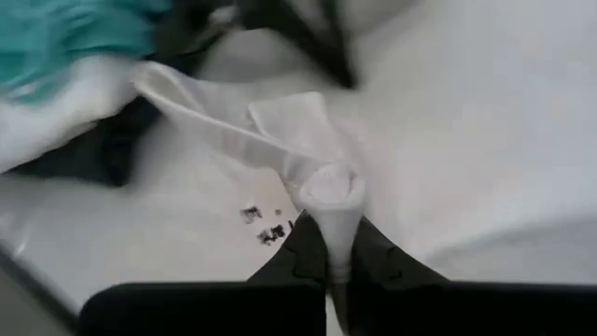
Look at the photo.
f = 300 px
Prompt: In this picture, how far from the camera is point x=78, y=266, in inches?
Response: 9.0in

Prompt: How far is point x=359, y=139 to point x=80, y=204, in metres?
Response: 0.228m

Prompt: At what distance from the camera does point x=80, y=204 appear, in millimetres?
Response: 245mm

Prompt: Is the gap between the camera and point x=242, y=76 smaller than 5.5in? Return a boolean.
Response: false

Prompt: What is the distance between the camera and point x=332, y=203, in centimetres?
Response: 9.8cm

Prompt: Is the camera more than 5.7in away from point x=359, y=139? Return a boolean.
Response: true

